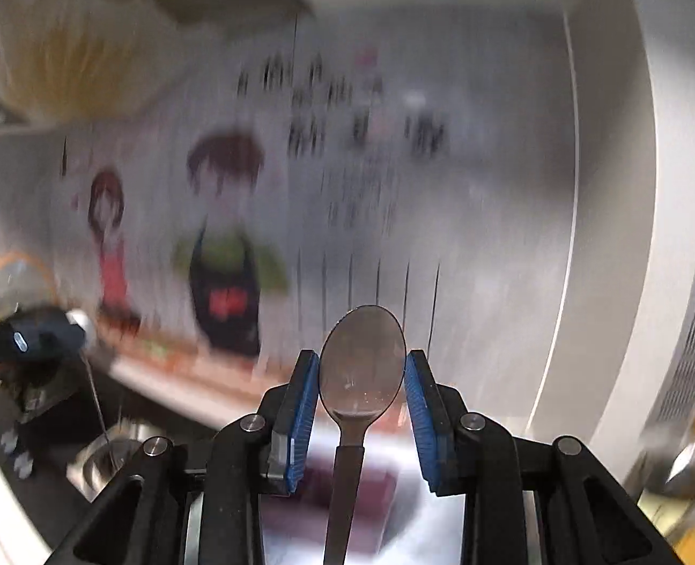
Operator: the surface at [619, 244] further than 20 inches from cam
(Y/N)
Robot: N
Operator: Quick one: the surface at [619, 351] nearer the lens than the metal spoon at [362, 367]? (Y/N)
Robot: N
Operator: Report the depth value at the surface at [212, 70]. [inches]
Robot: 17.8 inches
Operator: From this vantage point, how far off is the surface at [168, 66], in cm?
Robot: 43.0 centimeters
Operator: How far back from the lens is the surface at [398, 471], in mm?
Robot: 450 millimeters
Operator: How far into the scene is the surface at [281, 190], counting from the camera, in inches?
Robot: 18.6 inches
